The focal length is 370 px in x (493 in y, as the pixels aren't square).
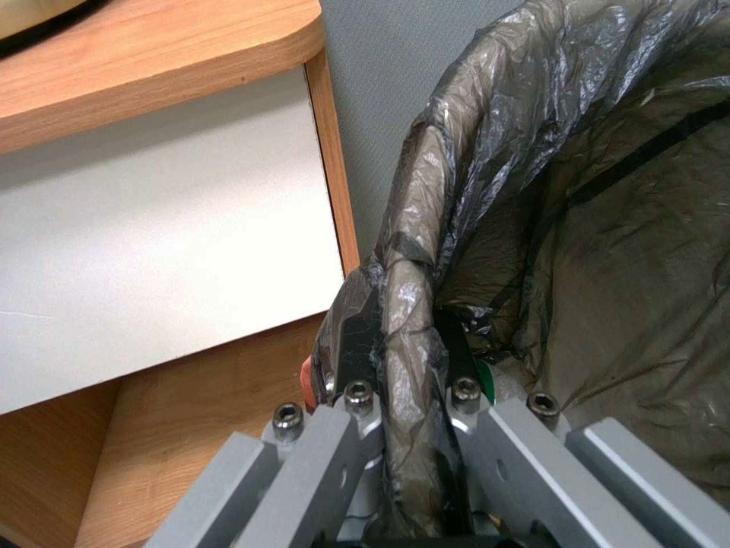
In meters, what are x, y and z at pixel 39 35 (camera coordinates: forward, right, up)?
(0.209, -0.183, 0.101)

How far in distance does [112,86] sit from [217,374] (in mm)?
430

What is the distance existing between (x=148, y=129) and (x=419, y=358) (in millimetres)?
161

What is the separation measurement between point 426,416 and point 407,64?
0.484 metres

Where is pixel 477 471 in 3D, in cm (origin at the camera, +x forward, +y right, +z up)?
(9.4, 2.8, -3.7)

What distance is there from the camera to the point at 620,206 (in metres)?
0.204

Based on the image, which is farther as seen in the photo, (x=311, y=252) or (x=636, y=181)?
(x=311, y=252)

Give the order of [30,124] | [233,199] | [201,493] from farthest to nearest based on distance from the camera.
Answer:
[233,199] → [30,124] → [201,493]

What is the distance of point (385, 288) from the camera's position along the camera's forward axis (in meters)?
0.116

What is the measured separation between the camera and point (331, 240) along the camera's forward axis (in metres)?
0.258

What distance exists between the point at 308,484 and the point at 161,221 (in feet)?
0.621

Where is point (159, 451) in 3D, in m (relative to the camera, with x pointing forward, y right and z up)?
(0.486, -0.269, -0.174)

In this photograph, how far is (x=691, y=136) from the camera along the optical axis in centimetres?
17.3

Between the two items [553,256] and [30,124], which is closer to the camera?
[30,124]

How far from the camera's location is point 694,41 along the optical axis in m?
0.141

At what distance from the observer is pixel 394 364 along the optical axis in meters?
0.105

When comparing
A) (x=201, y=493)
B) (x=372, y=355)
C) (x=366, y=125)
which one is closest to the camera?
(x=201, y=493)

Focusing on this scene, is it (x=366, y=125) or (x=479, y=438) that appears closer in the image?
(x=479, y=438)

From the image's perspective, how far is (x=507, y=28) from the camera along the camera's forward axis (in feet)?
0.437

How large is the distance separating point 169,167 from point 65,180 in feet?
0.167

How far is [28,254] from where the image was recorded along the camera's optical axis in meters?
0.214

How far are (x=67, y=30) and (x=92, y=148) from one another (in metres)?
0.073

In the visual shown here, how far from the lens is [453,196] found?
0.128 metres
